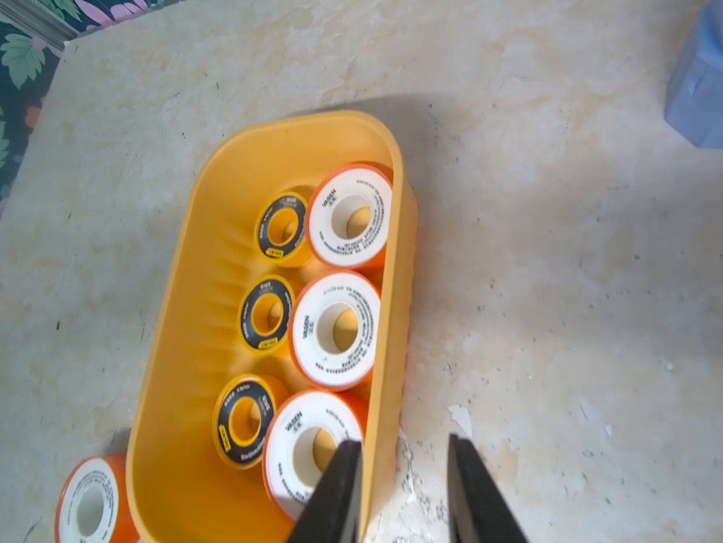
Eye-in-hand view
Distance and direction, both horizontal and vertical, from the gripper's aim to the orange-rimmed roll seen at x=351, y=202?
A) right by 28mm and up by 8mm
B) left by 28mm and up by 8mm
B) left by 28mm and up by 8mm
The white sealing tape roll seen at x=332, y=353, left or right of the fingertips, and how much?
A) left by 37mm
B) right by 37mm
A) left by 37mm
Would the gripper still be short of the orange-rimmed roll seen at x=351, y=202 after advancing 96mm in the direction it points?
A) No
B) Yes
B) Yes
how far forward along the tool axis is the white sealing tape roll seen at x=332, y=353 relative to the finger tips
A) 217mm
B) 62mm
C) 116mm
C) 116mm
